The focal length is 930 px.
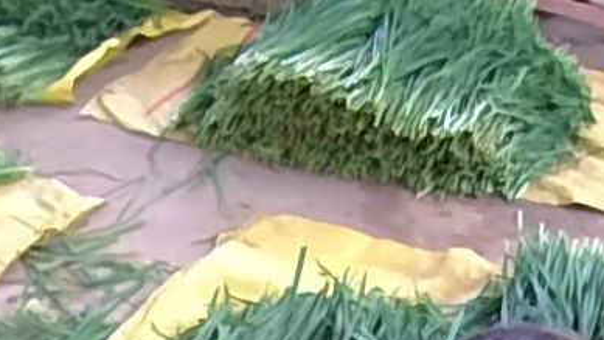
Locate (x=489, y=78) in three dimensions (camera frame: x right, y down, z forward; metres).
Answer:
(0.296, -0.144, 1.450)

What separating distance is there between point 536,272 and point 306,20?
64.3 cm

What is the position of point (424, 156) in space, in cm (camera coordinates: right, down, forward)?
(18.1, -2.0, 135.8)

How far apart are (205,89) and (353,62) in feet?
0.905

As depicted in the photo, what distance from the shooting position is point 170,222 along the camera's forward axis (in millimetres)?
1293

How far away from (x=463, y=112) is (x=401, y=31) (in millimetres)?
181

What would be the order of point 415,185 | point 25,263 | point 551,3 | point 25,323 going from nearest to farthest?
point 25,323 < point 25,263 < point 415,185 < point 551,3

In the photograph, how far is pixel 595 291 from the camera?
3.222ft

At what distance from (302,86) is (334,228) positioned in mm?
241

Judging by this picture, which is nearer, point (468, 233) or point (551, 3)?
point (468, 233)

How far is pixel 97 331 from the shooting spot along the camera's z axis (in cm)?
109.6

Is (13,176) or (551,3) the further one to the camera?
(551,3)

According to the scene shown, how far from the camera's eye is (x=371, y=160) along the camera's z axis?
54.76 inches

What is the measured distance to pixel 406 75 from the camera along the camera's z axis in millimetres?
1399

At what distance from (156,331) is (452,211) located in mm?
484

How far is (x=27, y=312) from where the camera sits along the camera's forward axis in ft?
3.643

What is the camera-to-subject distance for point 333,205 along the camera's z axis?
1.344m

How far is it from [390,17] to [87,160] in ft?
1.715

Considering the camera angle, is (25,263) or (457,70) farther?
(457,70)

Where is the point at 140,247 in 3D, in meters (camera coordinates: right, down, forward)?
(-0.212, 0.103, 1.246)

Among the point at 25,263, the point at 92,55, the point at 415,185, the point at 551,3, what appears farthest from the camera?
the point at 551,3

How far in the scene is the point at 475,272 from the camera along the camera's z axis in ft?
3.811

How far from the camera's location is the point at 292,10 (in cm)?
147.6
